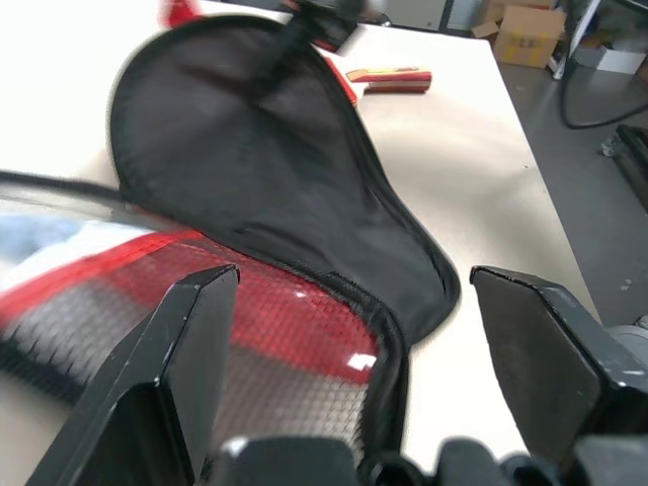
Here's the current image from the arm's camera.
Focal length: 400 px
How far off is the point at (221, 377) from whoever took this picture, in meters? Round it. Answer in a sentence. Looking through the camera, the point at (221, 377) is about 0.08 meters away.
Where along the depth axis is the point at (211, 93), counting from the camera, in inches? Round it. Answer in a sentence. In this image, the depth of the point at (211, 93) is roughly 11 inches.
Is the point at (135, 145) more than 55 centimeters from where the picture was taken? nope
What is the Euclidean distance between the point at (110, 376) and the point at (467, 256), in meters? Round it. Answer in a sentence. In the real scene, the point at (110, 376) and the point at (467, 256) are separated by 0.26 meters, point to point.
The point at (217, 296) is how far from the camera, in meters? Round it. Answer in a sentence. The z-distance from the camera to the point at (217, 296) is 0.09 meters.
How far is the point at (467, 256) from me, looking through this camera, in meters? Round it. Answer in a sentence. In camera coordinates, the point at (467, 256) has a depth of 0.29 meters.
